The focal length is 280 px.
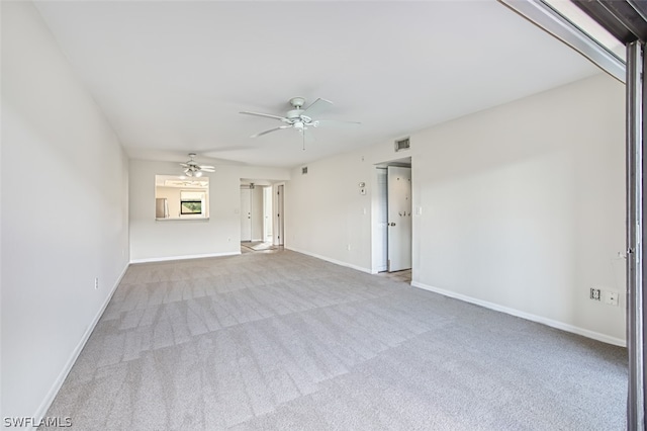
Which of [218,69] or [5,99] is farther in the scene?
[218,69]

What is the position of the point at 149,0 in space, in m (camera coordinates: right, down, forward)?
(-0.98, -1.21, 1.56)

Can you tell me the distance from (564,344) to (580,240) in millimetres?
976

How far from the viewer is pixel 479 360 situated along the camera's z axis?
2201 millimetres

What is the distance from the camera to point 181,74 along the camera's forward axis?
242 centimetres

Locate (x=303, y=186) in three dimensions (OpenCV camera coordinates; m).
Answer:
(-0.53, -0.78, 7.47)

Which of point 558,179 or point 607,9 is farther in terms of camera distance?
point 558,179

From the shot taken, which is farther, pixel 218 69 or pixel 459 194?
pixel 459 194

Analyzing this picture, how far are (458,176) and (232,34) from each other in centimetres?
309

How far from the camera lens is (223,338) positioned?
2602 millimetres

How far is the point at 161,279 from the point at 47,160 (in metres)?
3.56

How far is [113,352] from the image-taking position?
2.34 m

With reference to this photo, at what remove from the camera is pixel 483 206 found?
11.2ft

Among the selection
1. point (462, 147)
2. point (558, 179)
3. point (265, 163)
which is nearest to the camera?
point (558, 179)

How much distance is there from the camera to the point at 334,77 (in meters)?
2.49

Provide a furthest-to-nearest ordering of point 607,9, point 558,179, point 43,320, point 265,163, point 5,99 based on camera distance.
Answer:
point 265,163 > point 558,179 > point 43,320 > point 5,99 > point 607,9

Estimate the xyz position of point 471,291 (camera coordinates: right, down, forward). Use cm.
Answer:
(191, 98, 357)

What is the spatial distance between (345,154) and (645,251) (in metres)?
4.89

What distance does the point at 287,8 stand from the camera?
1643mm

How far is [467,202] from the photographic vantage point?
3588mm

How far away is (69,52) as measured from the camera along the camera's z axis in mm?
2057

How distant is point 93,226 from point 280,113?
2.34m

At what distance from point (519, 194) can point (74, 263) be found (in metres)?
4.33
